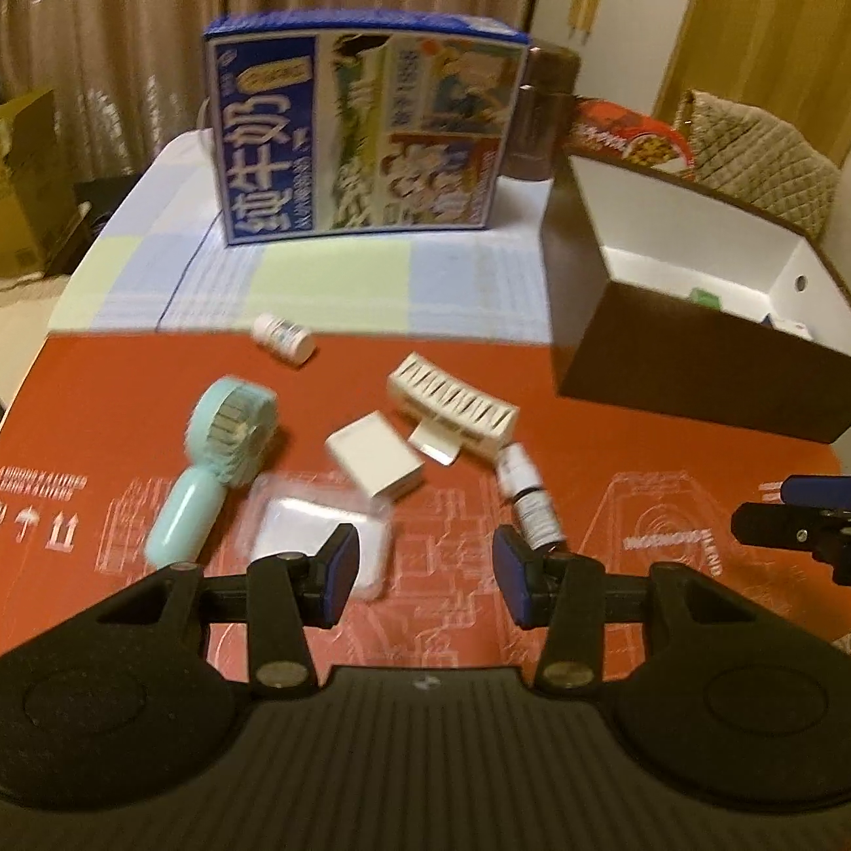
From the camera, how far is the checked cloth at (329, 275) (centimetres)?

43.3 cm

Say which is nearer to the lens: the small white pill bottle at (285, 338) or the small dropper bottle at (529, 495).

The small dropper bottle

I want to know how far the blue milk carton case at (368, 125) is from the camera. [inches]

14.7 in

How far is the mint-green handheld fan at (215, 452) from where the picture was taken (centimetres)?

26.2 cm

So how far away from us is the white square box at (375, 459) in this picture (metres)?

0.298 m

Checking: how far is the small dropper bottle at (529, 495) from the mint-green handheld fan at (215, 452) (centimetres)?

19.2 cm

